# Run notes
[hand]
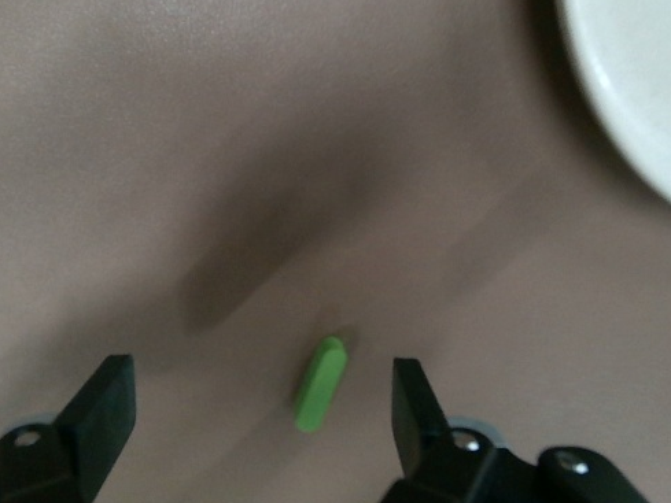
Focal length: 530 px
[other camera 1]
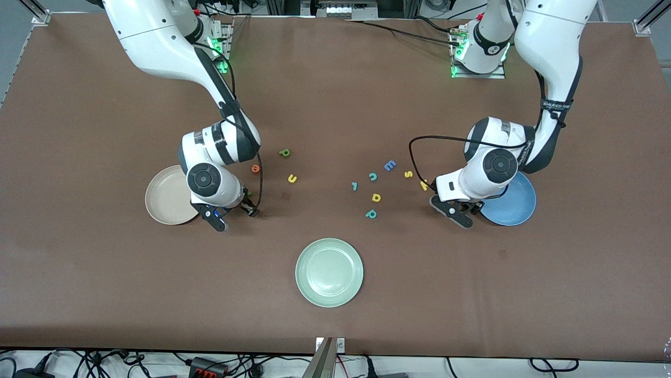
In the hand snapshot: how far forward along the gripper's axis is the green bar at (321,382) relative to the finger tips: 1.1 cm
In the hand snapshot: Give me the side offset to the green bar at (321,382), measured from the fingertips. right by 1.7 cm
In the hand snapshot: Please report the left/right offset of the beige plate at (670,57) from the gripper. right by 12.9 cm
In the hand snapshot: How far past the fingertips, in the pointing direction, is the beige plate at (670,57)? 1.6 cm
